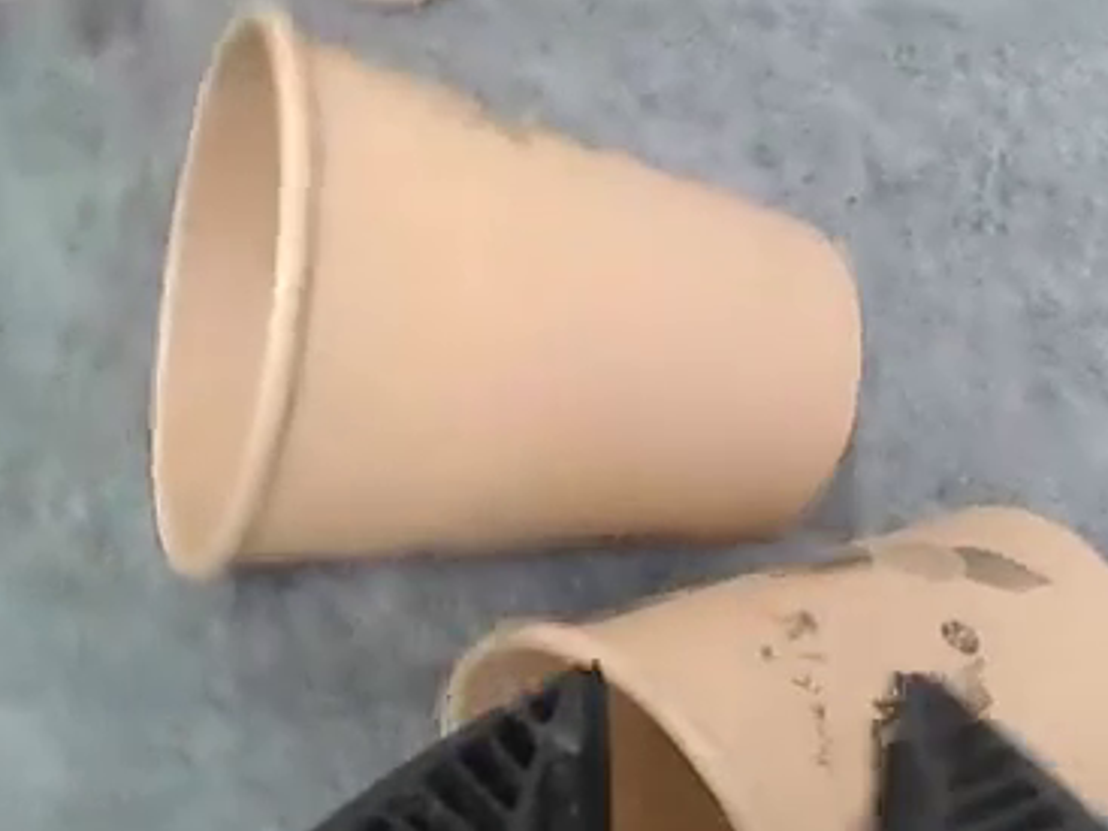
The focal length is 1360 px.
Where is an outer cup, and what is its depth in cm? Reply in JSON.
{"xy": [457, 327], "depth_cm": 16.2}
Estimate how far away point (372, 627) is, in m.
0.211
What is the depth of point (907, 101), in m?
0.296
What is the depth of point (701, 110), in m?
0.272
